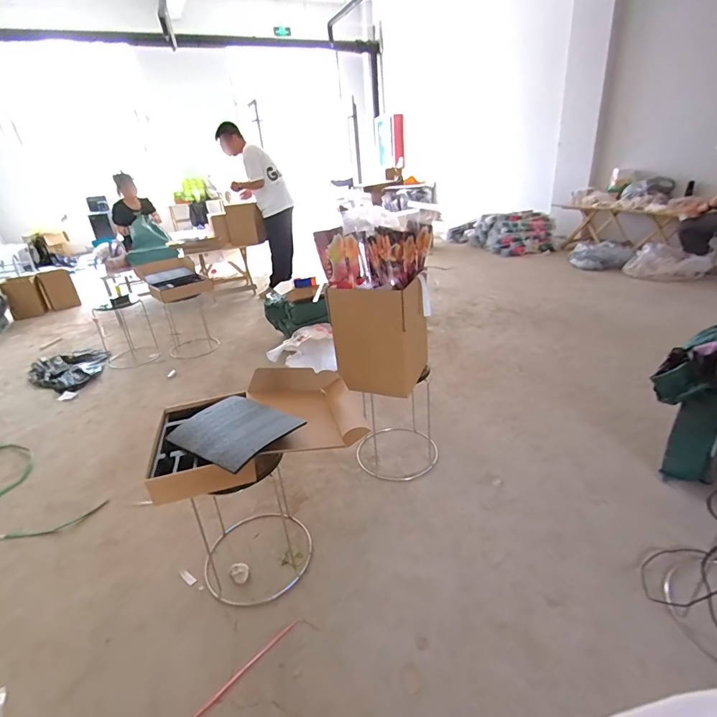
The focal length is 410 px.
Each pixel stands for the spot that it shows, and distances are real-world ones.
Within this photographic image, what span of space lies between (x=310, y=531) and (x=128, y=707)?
2.126 ft

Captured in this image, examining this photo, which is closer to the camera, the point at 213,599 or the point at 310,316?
the point at 213,599

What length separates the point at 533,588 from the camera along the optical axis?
120.6cm

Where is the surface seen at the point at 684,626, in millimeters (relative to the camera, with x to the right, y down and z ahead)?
(842, 694, 1051)

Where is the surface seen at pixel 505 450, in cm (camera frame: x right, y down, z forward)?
(61.7, 38.8, 170.7)

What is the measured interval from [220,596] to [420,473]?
0.835 m

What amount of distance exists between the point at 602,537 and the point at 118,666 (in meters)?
1.524

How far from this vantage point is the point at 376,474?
167.9 centimetres

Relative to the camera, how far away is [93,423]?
7.307 feet

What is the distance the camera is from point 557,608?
45.39 inches

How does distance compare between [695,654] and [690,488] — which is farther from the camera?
[690,488]

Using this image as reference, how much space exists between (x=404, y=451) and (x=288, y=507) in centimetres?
53.9

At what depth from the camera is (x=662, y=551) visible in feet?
4.105

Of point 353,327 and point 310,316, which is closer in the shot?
point 353,327

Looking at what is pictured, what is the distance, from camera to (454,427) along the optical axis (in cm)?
187.0

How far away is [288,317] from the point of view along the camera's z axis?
2.767 m

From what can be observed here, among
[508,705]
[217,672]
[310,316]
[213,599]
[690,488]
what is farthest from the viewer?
[310,316]

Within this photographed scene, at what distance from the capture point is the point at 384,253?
1.385 meters

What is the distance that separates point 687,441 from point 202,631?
5.563 ft

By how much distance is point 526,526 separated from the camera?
1.396 metres

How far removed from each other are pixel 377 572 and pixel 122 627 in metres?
0.780

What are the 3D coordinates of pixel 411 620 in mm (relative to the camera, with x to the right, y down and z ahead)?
(152, 754, 1171)

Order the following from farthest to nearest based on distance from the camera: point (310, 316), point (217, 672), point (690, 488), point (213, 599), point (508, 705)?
point (310, 316), point (690, 488), point (213, 599), point (217, 672), point (508, 705)
